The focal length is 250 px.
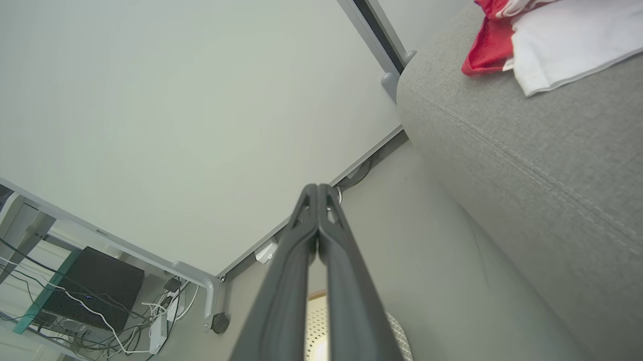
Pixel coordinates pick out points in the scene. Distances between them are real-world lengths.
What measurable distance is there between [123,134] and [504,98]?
795 mm

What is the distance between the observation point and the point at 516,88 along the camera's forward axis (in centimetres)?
21.1

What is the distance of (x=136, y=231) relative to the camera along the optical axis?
79.4 centimetres

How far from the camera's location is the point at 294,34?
1.887 feet

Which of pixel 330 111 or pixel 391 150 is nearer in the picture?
pixel 330 111

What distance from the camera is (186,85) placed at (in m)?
0.592

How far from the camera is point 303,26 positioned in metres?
0.570

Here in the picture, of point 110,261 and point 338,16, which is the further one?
point 110,261

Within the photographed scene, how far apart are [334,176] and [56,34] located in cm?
76.4

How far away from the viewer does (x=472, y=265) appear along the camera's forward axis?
0.473 meters

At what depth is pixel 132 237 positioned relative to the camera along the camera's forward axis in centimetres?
80.4

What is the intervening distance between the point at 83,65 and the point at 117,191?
35.0cm

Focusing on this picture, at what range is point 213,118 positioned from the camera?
2.121 ft

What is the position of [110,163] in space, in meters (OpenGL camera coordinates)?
(-0.575, 0.045, -0.659)

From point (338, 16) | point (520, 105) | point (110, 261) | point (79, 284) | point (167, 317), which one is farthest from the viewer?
point (110, 261)

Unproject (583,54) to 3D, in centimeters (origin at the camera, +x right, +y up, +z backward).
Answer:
(19.9, 9.4, -16.9)

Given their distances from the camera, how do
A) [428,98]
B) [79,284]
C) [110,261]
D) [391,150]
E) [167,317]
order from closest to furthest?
1. [428,98]
2. [391,150]
3. [167,317]
4. [79,284]
5. [110,261]

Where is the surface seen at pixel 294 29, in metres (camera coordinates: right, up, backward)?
(-0.058, 0.354, -0.569)

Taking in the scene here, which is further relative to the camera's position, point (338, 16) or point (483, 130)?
point (338, 16)

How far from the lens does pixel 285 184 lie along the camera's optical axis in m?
0.799

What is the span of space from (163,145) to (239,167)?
208 mm

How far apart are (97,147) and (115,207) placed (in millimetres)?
203

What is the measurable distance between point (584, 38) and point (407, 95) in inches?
8.75
